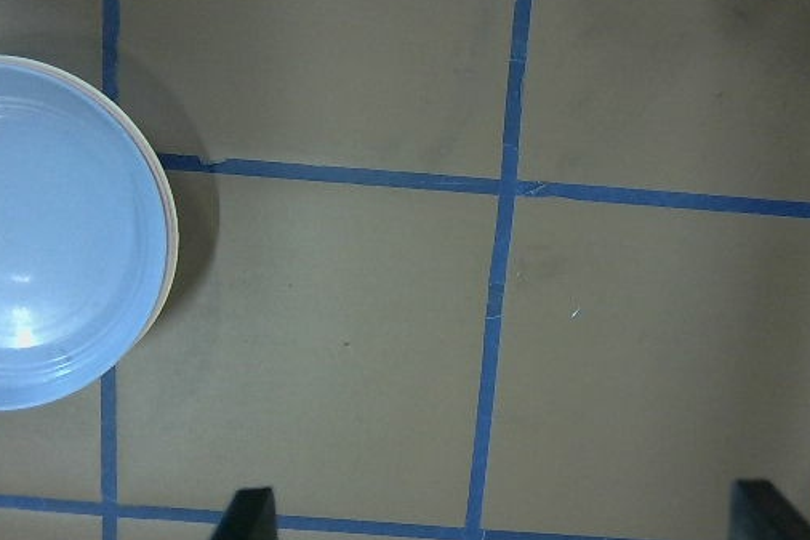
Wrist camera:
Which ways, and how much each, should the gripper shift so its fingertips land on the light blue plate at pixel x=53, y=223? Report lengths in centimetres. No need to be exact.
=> left: 25, up: 3, forward: 29
